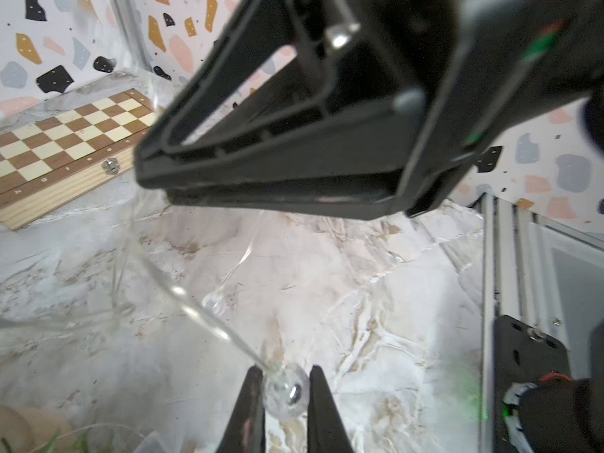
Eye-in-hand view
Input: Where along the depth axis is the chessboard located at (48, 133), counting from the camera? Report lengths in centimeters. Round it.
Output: About 32 centimeters from the camera.
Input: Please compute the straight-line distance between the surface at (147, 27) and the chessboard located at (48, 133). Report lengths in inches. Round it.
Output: About 12 inches.
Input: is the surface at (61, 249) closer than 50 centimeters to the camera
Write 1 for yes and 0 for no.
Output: 1
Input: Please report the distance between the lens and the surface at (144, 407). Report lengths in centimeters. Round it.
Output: Around 19 centimeters.
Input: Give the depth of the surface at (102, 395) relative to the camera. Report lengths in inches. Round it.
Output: The depth is 8 inches.
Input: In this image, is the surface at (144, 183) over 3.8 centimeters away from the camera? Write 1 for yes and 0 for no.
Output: 1
